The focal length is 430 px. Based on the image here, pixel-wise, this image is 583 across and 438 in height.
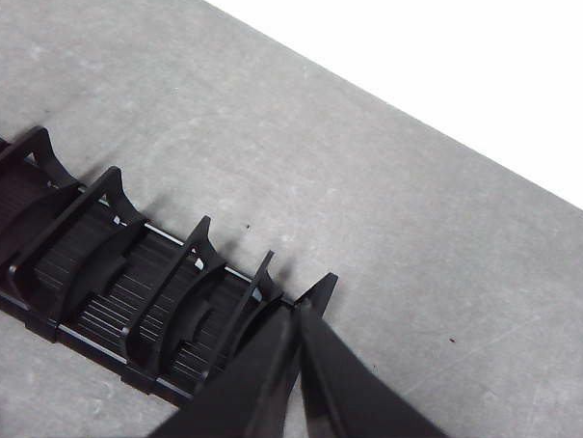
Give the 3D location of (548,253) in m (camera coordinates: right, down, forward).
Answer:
(0.311, 0.041, 0.526)

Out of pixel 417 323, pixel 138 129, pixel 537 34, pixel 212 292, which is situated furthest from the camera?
pixel 537 34

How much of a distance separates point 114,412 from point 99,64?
0.360 metres

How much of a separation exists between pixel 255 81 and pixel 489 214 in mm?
330

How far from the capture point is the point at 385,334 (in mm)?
399

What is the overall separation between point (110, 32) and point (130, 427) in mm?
430

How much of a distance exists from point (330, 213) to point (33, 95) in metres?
0.317

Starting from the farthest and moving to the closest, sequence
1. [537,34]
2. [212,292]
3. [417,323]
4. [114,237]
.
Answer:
[537,34] > [417,323] > [212,292] > [114,237]

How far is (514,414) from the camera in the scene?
39.3 centimetres

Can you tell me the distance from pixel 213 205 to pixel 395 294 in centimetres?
19.8

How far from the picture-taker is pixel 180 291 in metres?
0.361

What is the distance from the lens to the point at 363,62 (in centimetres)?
57.9

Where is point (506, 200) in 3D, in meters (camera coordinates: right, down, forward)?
(0.276, -0.024, 0.558)

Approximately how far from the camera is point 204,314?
0.349 m

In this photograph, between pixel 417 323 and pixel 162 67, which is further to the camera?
pixel 162 67

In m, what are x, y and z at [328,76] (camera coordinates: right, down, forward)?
(0.050, -0.194, 0.592)

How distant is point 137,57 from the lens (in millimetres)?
501

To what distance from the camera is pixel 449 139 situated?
594 mm

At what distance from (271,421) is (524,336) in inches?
17.30

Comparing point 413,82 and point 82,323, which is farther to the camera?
point 413,82

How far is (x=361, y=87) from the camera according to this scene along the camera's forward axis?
1.976 feet

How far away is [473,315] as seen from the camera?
440mm

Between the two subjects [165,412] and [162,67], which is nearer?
[165,412]
